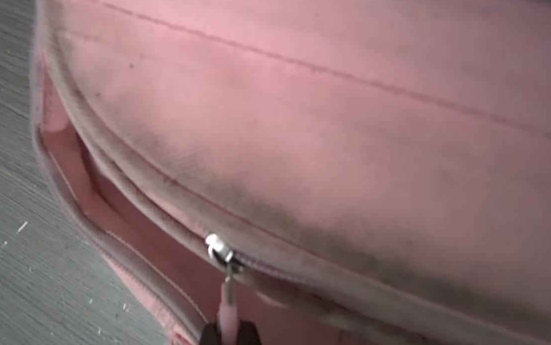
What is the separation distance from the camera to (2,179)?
183 mm

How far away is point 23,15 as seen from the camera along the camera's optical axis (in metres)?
0.169

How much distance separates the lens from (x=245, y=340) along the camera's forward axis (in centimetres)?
8.3

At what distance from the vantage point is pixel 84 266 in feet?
0.596

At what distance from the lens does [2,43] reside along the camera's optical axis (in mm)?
173

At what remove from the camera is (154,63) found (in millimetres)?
80

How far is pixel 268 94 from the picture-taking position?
0.250 feet

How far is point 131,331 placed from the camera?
0.182 meters

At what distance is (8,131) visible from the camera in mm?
179

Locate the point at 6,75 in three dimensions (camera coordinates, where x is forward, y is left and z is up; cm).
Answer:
(17.5, 15.8, 5.3)
